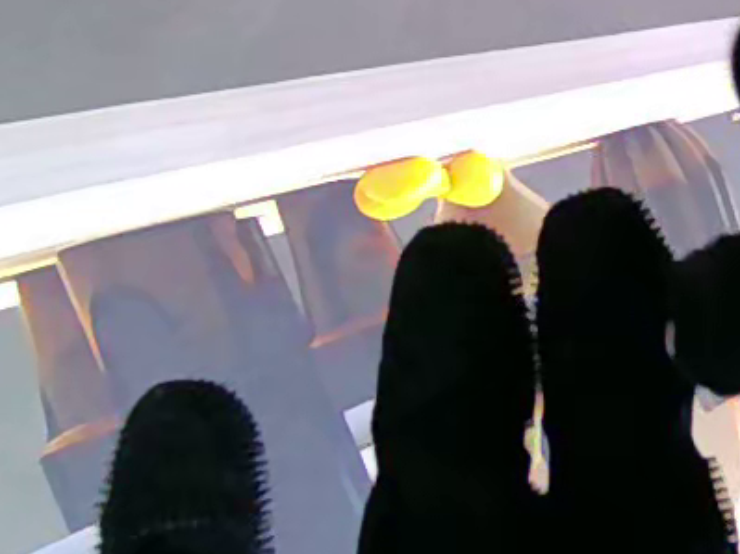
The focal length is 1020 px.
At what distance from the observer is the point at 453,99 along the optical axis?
56.1cm

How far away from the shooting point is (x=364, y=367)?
490 mm

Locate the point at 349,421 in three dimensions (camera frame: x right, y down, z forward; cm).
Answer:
(-0.6, 6.6, 48.0)

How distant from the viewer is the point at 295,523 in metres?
0.455

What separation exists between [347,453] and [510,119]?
0.219m

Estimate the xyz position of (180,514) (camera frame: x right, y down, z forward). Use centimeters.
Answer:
(-1.9, 2.6, 11.8)

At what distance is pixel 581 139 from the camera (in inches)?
24.05

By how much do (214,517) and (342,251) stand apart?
385 mm

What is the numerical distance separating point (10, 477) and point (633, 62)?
446 mm

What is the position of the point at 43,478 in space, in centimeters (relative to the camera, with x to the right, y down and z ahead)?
(-11.4, 7.4, 41.2)

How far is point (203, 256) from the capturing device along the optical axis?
0.465 meters

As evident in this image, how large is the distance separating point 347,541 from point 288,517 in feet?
0.098

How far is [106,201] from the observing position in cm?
44.9

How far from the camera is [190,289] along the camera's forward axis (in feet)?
1.505

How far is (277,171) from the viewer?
494 mm

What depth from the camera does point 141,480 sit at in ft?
0.399
